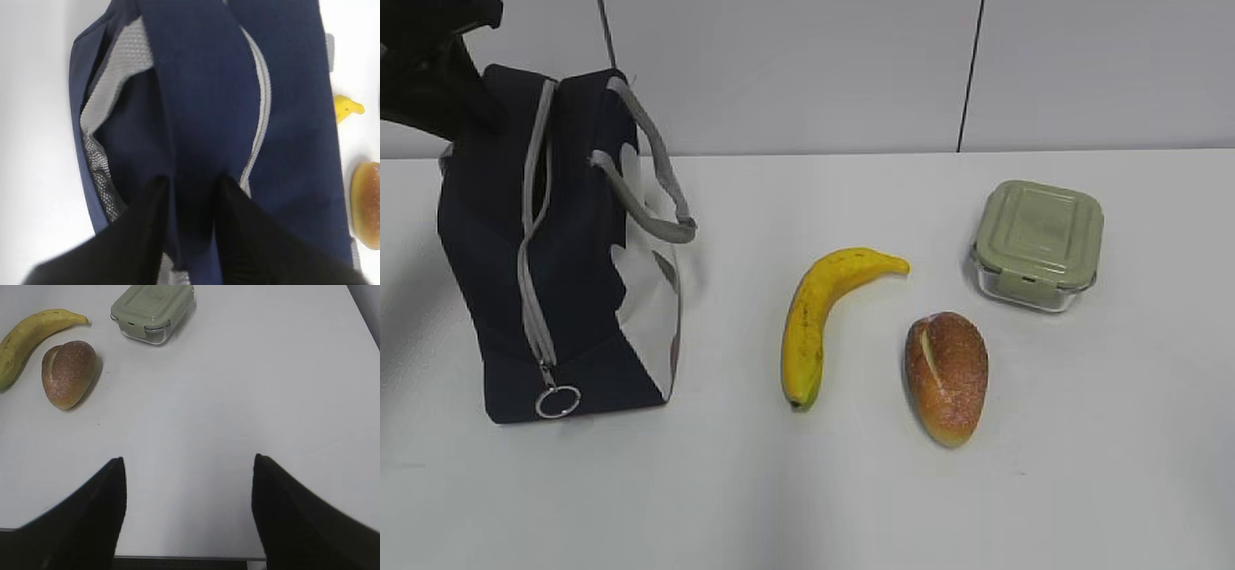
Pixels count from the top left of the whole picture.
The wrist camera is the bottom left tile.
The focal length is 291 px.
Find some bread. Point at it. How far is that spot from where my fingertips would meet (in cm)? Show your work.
Where the fingertips would meet: pixel (188, 477), depth ~ 12.1 cm
Bread: pixel (68, 373), depth ~ 38.2 cm
Forward = object depth - fingertip depth = 38.2 - 12.1 = 26.1 cm
Right of the fingertips ~ -15.9 cm
Down from the fingertips ~ -8.2 cm
Straight-line distance = sqrt(forward**2 + right**2 + down**2) = sqrt(26.1**2 + (-15.9)**2 + (-8.2)**2) = 31.6 cm
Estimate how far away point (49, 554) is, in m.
0.060
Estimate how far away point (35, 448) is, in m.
0.382
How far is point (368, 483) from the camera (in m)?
0.343
